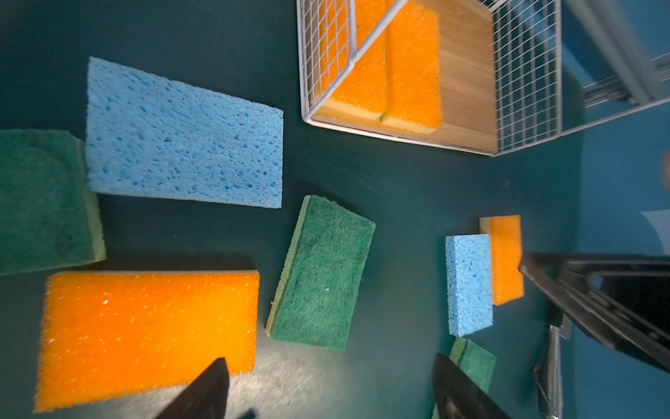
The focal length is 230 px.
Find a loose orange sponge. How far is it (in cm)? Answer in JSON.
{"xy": [148, 330], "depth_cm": 15.1}
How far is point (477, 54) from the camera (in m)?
0.322
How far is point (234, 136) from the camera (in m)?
0.173
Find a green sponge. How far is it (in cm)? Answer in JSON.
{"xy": [323, 271], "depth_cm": 19.8}
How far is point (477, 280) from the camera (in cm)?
30.8
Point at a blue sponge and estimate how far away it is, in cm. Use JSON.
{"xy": [181, 149], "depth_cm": 15.9}
